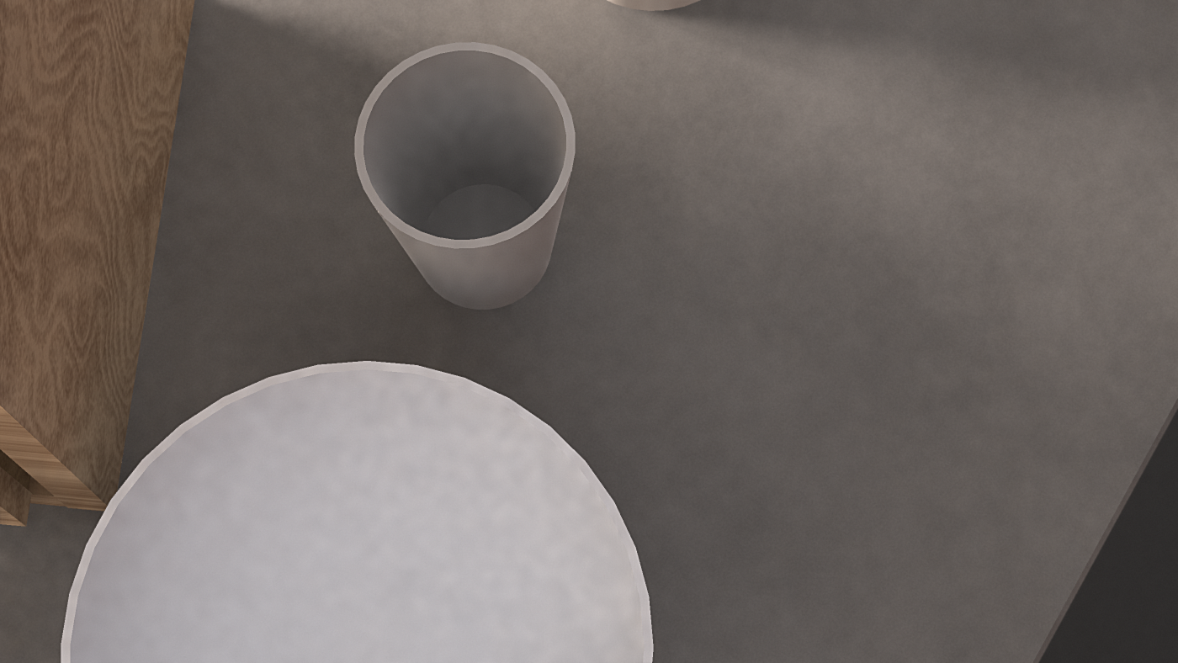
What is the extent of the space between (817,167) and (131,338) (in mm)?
262

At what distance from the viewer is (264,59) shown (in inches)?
33.23

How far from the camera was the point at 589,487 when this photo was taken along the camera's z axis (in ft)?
2.38

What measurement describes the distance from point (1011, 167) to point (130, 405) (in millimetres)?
340

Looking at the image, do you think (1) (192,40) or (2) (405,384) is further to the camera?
(1) (192,40)

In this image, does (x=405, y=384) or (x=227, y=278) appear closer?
(x=405, y=384)

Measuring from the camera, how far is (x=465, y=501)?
77.5cm

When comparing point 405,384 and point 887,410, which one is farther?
point 887,410

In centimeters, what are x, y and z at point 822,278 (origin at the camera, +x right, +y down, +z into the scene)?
(8.7, -2.0, 81.5)

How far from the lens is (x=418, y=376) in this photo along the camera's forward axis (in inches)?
28.86

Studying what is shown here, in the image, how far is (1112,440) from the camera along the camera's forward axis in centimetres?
79.6

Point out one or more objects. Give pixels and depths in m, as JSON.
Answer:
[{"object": "cup", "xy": [469, 168], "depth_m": 0.811}]

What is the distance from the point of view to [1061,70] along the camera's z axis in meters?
0.84

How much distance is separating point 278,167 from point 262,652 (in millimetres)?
184

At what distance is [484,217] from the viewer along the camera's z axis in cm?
82.0

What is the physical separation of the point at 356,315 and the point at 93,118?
0.14 m

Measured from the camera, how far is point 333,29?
2.779 feet

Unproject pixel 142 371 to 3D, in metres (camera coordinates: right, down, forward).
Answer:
(-0.164, 0.015, 0.809)
